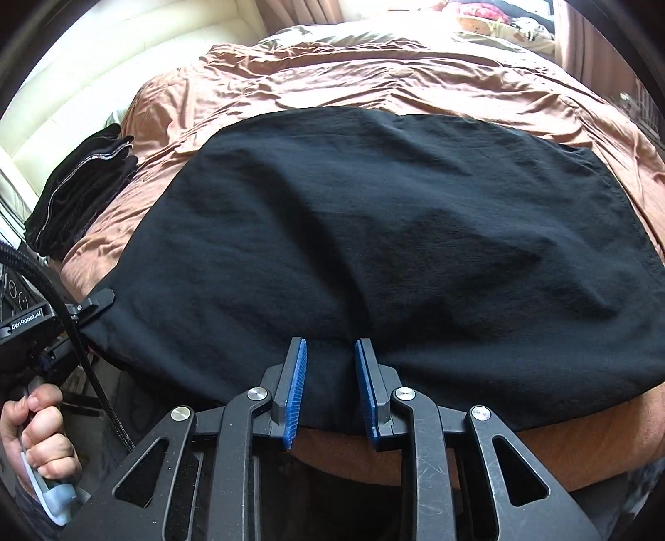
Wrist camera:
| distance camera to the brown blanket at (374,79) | 41 centimeters |
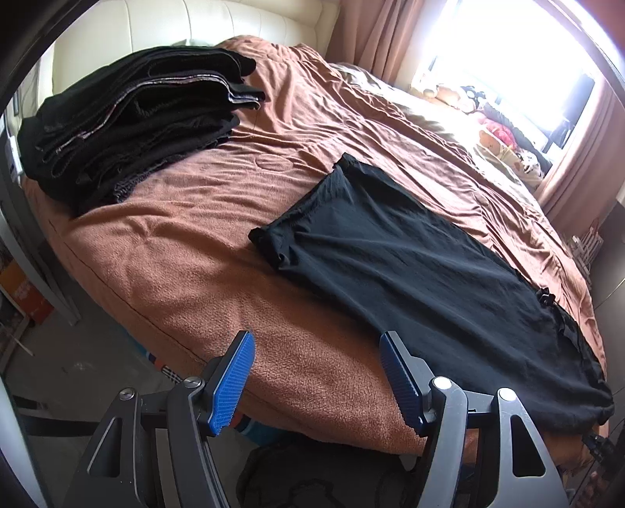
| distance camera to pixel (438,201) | 41 centimeters |
